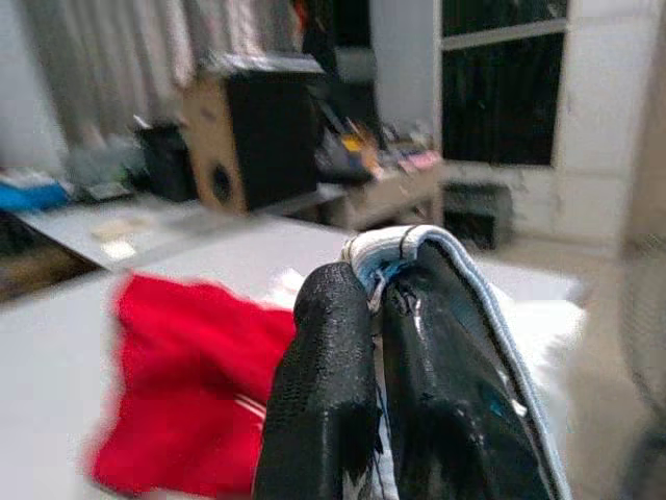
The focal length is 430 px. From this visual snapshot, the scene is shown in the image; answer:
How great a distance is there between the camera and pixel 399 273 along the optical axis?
0.296 ft

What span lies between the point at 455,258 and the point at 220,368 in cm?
32.0

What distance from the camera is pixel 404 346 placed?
0.069 m

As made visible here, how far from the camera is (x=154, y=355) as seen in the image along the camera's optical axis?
41.3 centimetres

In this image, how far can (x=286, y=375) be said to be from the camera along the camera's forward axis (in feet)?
0.215

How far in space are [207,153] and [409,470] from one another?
3.309 feet

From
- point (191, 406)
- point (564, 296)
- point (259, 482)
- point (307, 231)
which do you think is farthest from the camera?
point (307, 231)

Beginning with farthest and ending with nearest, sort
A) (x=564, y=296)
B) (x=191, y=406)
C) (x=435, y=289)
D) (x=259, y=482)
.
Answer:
1. (x=564, y=296)
2. (x=191, y=406)
3. (x=435, y=289)
4. (x=259, y=482)

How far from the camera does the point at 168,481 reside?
31.7 cm

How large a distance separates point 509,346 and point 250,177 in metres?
0.910

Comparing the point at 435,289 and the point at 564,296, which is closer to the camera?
the point at 435,289

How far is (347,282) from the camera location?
85 millimetres

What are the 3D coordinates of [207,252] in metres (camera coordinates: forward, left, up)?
(0.833, 0.252, -0.008)

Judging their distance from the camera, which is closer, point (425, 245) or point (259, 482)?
point (259, 482)

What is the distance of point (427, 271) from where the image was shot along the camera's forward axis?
0.091 m

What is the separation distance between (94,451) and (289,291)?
27.8 centimetres

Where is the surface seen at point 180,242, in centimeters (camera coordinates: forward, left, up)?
(90.4, 33.2, 1.4)

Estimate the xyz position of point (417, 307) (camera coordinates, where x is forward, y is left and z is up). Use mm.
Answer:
(77, -15, -11)

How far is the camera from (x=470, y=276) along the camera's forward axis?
0.325 feet

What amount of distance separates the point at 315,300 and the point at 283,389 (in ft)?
0.067

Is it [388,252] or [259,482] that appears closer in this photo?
[259,482]

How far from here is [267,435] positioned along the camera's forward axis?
6.0cm
